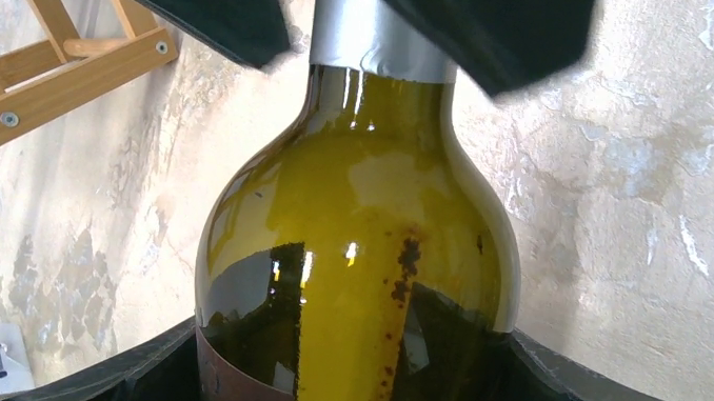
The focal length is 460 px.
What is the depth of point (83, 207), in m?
0.35
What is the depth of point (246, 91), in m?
0.28
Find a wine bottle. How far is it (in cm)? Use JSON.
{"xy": [357, 272], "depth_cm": 7.6}
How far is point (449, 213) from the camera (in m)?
0.08
